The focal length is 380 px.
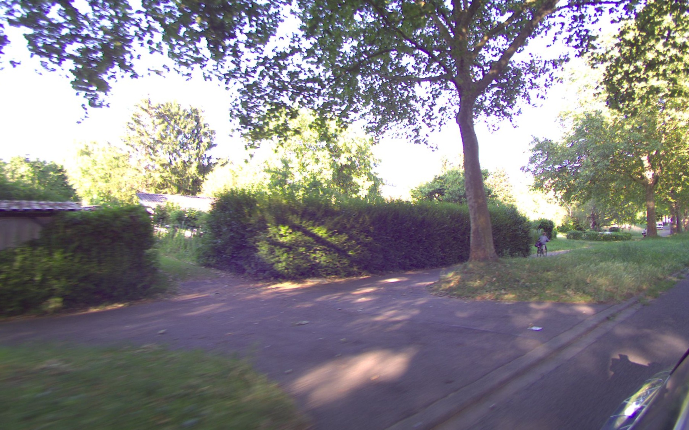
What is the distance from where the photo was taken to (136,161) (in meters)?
59.7

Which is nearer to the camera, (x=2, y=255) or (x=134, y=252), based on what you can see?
(x=2, y=255)

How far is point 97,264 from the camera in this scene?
8.71 m

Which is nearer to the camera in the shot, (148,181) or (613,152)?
(613,152)

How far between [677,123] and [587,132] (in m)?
8.39

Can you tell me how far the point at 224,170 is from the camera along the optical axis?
182ft

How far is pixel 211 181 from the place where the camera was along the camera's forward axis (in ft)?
182

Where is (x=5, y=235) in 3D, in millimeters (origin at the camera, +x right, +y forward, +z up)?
(-7878, 8529, -461)

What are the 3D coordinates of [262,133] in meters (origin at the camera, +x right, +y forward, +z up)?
(-2.78, 12.75, 2.65)

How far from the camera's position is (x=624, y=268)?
942 cm

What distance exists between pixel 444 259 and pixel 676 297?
1027 cm

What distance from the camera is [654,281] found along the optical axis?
886 centimetres

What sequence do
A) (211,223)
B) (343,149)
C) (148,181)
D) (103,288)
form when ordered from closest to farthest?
(103,288)
(211,223)
(343,149)
(148,181)

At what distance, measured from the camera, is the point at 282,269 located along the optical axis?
38.4 ft

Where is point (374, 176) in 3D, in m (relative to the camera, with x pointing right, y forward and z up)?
(4.69, 59.92, 5.85)

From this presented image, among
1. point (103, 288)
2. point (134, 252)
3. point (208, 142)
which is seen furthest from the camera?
point (208, 142)

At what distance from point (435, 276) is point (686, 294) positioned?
657 centimetres

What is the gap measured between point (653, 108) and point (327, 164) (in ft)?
102

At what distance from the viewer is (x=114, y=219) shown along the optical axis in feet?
30.2

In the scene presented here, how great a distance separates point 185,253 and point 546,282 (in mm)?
14444

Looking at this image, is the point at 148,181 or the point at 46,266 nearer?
the point at 46,266

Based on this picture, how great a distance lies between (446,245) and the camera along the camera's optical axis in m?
17.6

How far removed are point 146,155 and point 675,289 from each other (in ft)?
188
